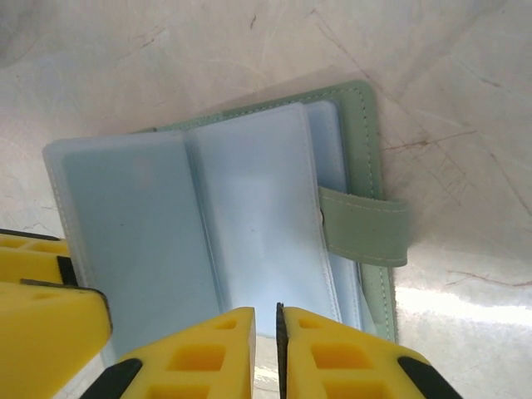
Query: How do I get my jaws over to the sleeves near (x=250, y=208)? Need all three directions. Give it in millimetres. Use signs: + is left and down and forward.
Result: +6, -13, +47
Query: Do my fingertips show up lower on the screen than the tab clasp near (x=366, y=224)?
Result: yes
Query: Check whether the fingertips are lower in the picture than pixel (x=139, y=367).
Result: no
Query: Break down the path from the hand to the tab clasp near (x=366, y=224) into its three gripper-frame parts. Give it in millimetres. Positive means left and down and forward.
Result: -32, -19, +23
